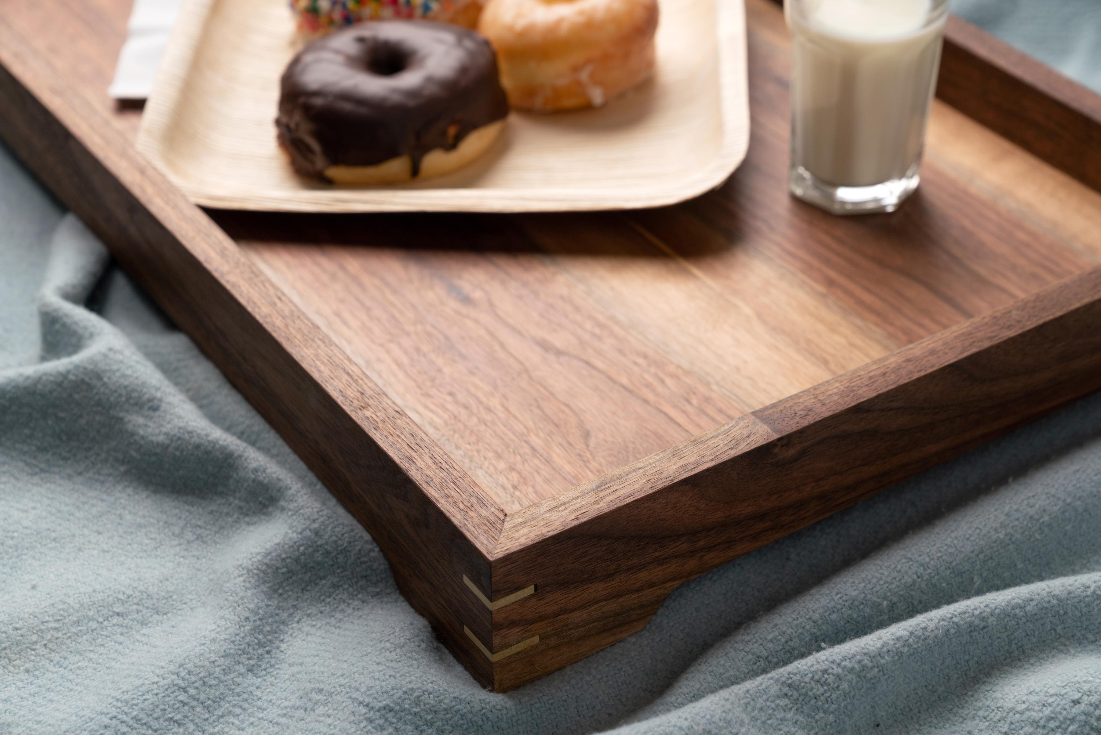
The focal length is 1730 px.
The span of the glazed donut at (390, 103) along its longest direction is 8.8 cm.
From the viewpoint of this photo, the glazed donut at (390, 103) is 65.5 cm away.
